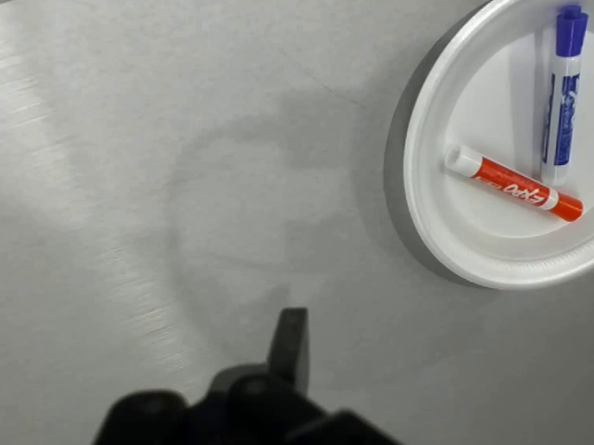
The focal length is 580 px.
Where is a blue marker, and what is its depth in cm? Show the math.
Position in the image: (558, 122)
Endpoints: (552, 186), (573, 5)
Apparent span = sqrt((573 - 552)^2 + (186 - 5)^2) = 182 px
Physical span: about 12.2 cm
Distance from the camera = focal length * physical span / apparent span = 580 * 12.2 / 182 = 38.9 cm
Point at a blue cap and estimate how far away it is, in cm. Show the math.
Position in the image: (573, 20)
Endpoints: (572, 5), (572, 56)
Apparent span = 56 - 5 = 51 px
Physical span: about 3.0 cm
Distance from the camera = focal length * physical span / apparent span = 580 * 3.0 / 51 = 34.1 cm
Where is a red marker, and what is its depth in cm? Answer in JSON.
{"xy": [464, 159], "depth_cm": 39.1}
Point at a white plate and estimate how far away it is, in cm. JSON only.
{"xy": [506, 246], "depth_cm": 44.8}
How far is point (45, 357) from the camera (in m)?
0.397
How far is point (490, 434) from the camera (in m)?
0.554
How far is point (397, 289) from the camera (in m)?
0.449
